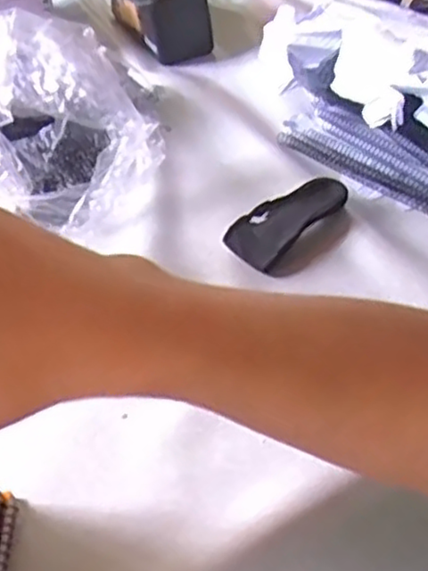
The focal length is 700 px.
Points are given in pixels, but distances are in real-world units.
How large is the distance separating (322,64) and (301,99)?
0.048 metres

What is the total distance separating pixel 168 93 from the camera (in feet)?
2.672

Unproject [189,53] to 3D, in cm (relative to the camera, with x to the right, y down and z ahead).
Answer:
(-3.1, -29.4, 88.4)

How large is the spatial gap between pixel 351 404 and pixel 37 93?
22.04 inches

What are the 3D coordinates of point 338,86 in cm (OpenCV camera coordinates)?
(12.9, -20.6, 71.0)

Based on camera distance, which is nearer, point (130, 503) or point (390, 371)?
point (390, 371)

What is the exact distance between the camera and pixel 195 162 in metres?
0.733

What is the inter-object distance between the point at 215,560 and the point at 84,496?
99 millimetres

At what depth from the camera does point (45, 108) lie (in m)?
0.696

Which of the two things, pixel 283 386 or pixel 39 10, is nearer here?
pixel 283 386

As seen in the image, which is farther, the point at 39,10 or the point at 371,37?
the point at 39,10

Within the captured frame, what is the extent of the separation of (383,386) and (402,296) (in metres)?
0.354

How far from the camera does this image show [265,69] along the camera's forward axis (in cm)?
77.8

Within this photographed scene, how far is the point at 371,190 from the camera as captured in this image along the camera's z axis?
654 millimetres

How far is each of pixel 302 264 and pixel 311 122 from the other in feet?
0.742

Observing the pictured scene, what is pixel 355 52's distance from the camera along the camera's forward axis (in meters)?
0.672

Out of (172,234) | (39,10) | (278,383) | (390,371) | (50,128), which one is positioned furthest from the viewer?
(39,10)

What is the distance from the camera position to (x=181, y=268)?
61.8cm

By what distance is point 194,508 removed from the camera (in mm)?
446

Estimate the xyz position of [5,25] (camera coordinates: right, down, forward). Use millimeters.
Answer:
(-167, -210, 570)

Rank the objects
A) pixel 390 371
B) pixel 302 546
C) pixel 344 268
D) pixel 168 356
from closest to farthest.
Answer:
1. pixel 168 356
2. pixel 390 371
3. pixel 302 546
4. pixel 344 268

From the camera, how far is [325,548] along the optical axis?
1.473ft

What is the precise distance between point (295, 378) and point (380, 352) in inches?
1.60
